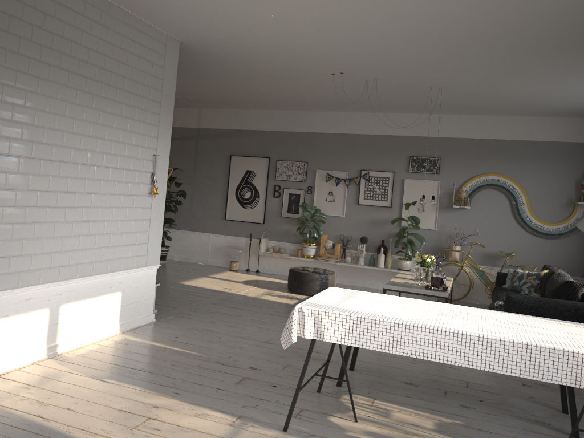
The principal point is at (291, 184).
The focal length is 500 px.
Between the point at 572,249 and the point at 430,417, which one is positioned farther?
the point at 572,249

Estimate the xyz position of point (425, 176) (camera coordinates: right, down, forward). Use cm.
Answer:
(221, -13, 839)

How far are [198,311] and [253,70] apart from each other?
3.05 metres

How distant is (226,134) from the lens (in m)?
9.69

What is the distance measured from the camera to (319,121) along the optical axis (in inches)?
357

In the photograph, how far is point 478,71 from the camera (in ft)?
18.4

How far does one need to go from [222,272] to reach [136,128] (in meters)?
4.54

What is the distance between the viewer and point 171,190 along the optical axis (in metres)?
10.0

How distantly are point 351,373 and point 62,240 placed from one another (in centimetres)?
261

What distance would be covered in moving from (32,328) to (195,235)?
5.94 m

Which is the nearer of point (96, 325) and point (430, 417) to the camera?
point (430, 417)

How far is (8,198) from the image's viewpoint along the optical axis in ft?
11.7

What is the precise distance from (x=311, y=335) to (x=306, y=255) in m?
5.71

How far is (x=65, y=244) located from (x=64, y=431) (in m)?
1.62

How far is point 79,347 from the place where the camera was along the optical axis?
4.31 m

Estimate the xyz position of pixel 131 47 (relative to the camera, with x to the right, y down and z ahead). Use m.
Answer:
(-1.49, -1.27, 4.68)

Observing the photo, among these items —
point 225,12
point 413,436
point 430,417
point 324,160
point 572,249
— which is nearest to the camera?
point 413,436

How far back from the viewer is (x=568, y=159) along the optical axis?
25.2 ft

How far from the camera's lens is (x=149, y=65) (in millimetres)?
4950

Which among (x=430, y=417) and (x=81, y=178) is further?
(x=81, y=178)

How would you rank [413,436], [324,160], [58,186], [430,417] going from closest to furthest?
[413,436]
[430,417]
[58,186]
[324,160]

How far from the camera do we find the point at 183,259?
9.85m

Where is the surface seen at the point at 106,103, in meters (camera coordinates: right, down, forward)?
(-1.62, -0.71, 4.42)
